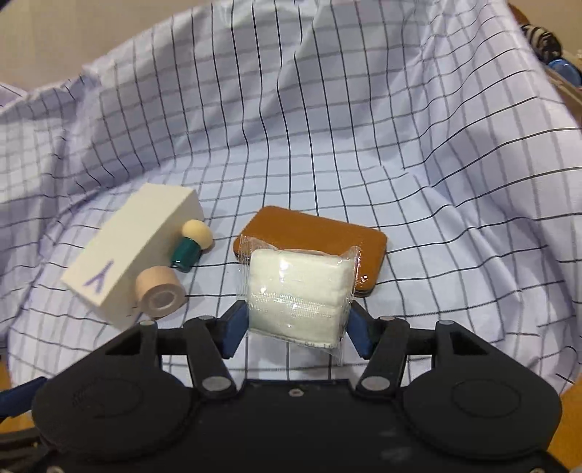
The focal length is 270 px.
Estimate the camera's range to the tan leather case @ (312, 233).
28.4 cm
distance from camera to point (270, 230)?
29.3 cm
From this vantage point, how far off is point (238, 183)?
39.4 cm
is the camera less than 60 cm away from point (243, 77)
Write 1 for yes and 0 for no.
1
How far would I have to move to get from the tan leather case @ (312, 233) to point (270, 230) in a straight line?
4.5 cm
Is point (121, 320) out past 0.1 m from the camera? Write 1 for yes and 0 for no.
1
